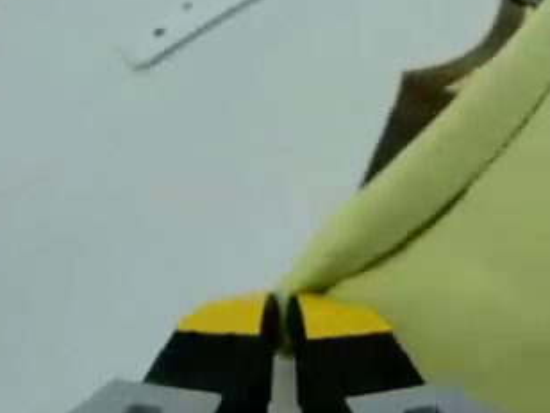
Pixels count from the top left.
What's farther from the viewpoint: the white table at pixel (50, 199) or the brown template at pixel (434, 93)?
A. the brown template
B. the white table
B.
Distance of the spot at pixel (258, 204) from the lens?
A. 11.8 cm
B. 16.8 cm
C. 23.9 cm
B.
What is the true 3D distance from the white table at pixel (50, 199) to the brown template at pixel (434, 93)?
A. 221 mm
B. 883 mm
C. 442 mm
A.
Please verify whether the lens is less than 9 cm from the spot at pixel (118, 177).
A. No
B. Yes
A.
